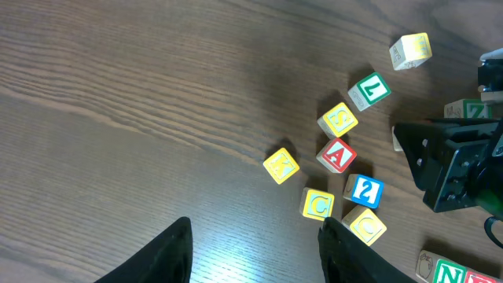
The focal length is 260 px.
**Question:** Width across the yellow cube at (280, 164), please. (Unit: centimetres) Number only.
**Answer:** 3.0

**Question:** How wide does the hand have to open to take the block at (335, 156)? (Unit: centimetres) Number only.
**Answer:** 3.3

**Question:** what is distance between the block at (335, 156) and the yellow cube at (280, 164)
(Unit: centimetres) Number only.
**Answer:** 6.2

